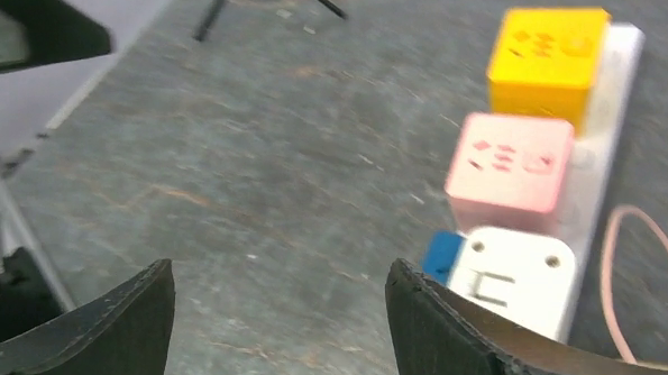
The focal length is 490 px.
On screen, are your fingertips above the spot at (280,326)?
Yes

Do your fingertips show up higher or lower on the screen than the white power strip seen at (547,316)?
Higher

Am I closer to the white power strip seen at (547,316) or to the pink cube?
The white power strip

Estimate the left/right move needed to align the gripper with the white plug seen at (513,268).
11.4cm right

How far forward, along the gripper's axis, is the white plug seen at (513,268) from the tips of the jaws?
4.7cm

